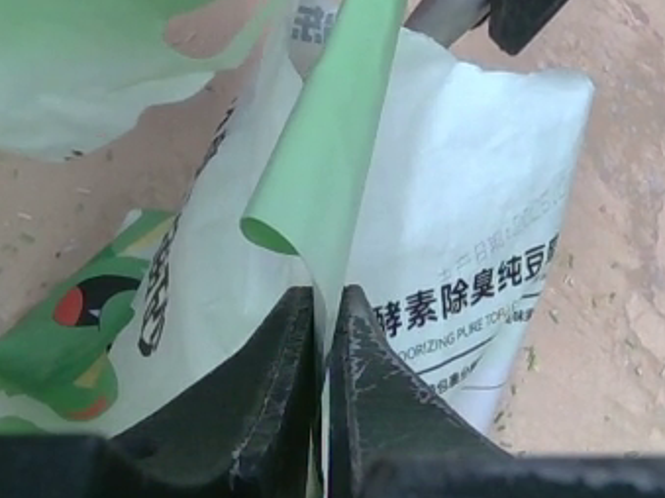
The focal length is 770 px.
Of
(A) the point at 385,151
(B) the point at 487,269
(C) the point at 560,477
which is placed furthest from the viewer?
(B) the point at 487,269

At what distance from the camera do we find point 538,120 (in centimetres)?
24.5

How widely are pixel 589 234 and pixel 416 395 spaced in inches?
15.12

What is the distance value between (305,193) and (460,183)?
11.7 cm

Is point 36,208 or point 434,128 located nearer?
point 434,128

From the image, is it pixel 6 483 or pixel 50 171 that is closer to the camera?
pixel 6 483

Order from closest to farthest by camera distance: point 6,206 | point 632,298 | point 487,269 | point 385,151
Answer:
point 385,151 < point 487,269 < point 6,206 < point 632,298

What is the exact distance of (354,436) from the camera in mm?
80

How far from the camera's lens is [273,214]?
12.2 centimetres

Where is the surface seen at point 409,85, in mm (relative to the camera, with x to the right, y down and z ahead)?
(23, -48, 222)

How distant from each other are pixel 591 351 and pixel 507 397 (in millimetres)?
60

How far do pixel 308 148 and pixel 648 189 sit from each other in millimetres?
400

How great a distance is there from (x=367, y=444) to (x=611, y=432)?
14.79 inches

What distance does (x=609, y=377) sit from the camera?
1.391ft

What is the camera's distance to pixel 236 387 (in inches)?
3.79

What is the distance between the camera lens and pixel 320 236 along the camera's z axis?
0.128 m

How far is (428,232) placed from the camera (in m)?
0.227

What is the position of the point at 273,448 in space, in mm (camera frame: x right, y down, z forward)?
(-6, 20, 79)

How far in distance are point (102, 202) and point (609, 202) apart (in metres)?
0.293

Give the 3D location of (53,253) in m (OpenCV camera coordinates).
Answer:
(-0.133, 0.002, 0.371)

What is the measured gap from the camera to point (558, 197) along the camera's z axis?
0.834ft

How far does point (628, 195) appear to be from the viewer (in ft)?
1.524

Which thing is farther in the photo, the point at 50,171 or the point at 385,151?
the point at 50,171
